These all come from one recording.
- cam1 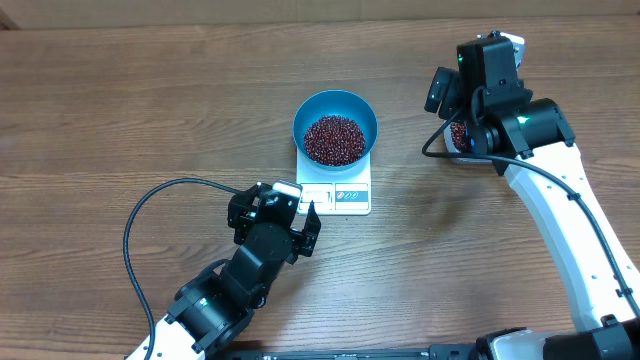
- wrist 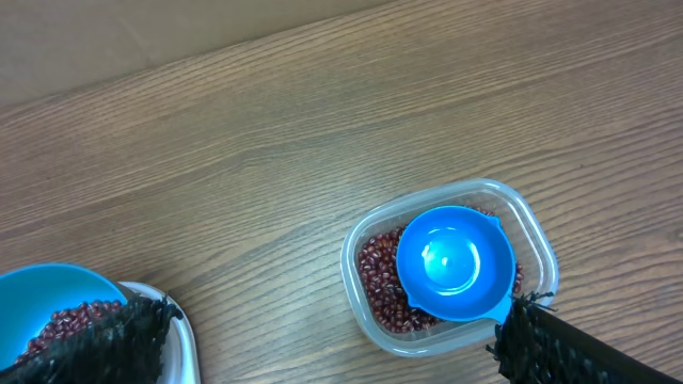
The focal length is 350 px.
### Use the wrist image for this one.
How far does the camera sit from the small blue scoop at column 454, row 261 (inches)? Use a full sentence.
The depth at the small blue scoop at column 454, row 261 is 11.4 inches.

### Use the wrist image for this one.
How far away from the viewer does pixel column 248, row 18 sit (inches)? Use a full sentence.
The camera's distance to pixel column 248, row 18 comes out to 16.4 inches.

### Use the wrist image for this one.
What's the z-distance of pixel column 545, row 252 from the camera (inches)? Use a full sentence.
The photo places pixel column 545, row 252 at a depth of 10.6 inches.

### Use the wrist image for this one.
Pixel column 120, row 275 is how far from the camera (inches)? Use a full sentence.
The estimated depth of pixel column 120, row 275 from the camera is 13.7 inches.

